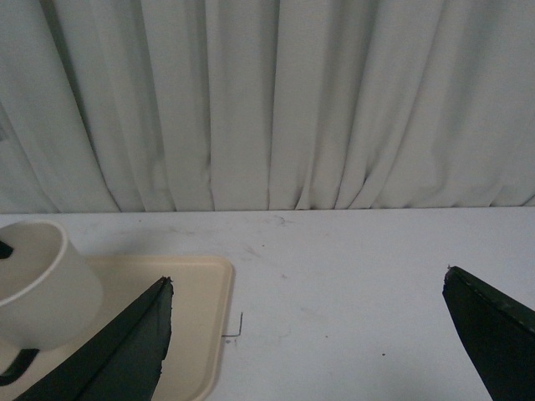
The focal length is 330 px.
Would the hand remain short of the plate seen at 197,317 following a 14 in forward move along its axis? nope
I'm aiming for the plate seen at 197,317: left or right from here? The answer is left.
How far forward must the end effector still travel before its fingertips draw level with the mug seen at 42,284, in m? 0.134 m from the fingertips.
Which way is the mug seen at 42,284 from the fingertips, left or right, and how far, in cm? 20.2 cm to the left, roughly.
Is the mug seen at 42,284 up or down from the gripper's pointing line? You'd move down.
